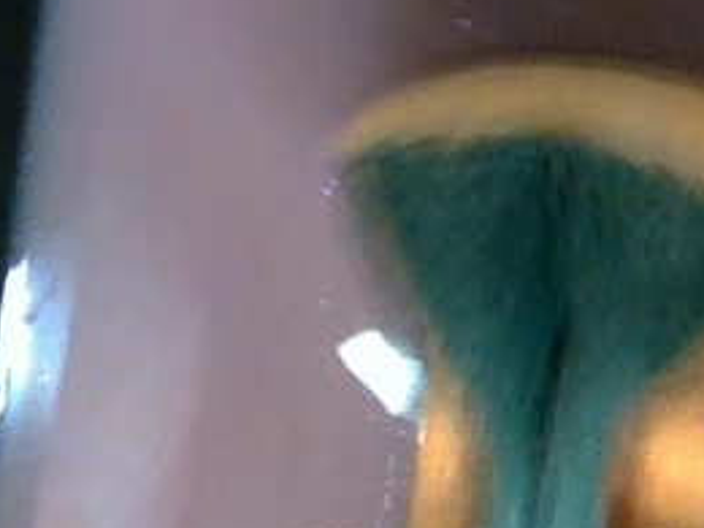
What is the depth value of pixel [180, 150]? 5.2 inches
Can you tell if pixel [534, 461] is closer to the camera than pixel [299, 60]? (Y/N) Y
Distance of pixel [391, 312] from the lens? 5.2 inches
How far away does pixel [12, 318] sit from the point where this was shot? 5.8 inches
